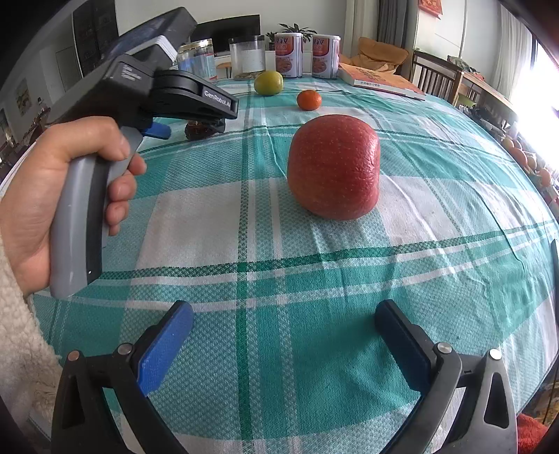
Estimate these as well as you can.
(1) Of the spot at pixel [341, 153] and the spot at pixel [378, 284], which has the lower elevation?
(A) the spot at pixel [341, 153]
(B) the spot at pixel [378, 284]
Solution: (B)
